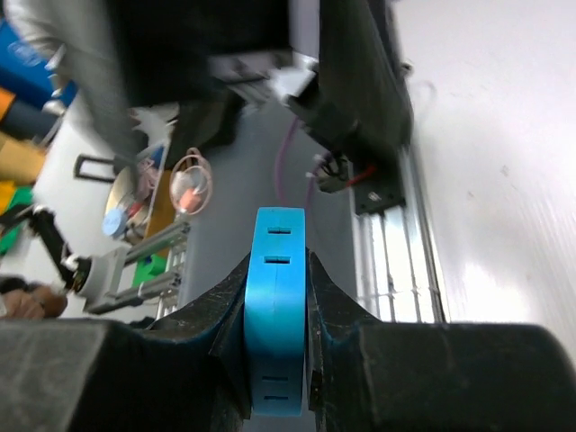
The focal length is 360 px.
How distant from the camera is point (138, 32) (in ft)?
0.46

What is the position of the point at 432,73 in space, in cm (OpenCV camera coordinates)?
(19.0, -19.4, 48.6)

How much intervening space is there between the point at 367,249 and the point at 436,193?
10.7cm

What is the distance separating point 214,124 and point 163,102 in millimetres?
662

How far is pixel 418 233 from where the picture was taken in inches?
15.93

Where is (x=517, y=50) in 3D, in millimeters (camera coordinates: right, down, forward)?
(260, -191, 410)

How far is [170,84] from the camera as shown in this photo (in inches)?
6.18

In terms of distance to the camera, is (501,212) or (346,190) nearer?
(501,212)

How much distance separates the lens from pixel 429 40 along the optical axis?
0.51 m

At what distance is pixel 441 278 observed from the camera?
0.37m

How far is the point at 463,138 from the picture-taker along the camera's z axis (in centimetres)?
41.5

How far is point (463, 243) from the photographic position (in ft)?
1.21

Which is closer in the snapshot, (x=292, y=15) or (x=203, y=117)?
(x=292, y=15)

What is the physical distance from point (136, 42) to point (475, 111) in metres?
0.40

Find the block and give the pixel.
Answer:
(277, 307)

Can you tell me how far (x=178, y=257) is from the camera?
2.495 feet

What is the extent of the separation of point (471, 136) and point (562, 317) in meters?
0.21

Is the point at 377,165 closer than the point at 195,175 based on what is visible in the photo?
Yes
